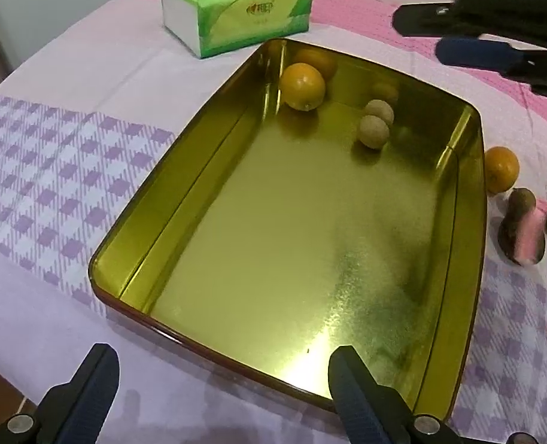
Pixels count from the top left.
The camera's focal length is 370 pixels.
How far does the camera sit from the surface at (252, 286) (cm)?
About 20.3 centimeters from the camera.

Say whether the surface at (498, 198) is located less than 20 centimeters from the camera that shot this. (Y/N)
N

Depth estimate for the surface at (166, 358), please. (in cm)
17.7 centimeters, roughly.

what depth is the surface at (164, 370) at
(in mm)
Roughly 174 millimeters from the viewpoint.

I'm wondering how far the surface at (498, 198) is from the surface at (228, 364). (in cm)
It comes to 24.8 centimeters.

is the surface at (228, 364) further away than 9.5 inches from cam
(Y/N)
N

